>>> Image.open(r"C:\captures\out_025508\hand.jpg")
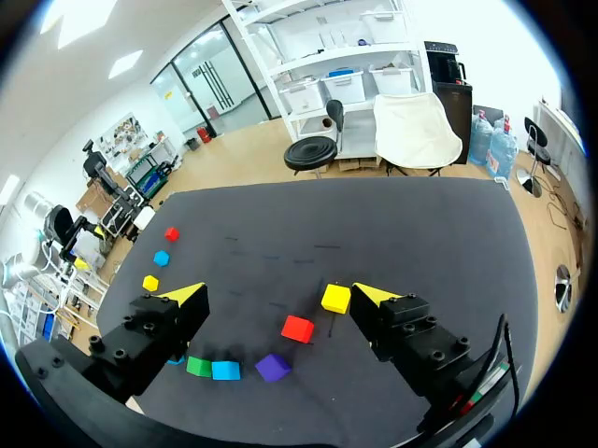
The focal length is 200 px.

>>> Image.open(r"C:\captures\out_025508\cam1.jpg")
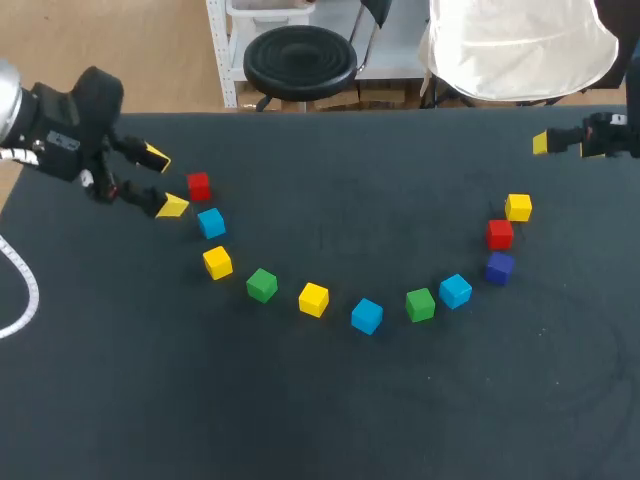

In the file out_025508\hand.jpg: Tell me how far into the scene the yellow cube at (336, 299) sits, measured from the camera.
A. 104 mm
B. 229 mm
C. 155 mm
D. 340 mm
B
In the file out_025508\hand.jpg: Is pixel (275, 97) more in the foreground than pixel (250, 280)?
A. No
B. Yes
A
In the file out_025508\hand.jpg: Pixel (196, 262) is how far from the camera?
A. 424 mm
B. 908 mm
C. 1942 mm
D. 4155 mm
A
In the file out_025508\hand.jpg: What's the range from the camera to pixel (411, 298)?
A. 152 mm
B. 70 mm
B
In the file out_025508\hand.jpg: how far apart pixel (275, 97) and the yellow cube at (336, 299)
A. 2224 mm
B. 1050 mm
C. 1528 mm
C
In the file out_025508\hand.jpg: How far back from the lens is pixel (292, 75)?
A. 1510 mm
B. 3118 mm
A
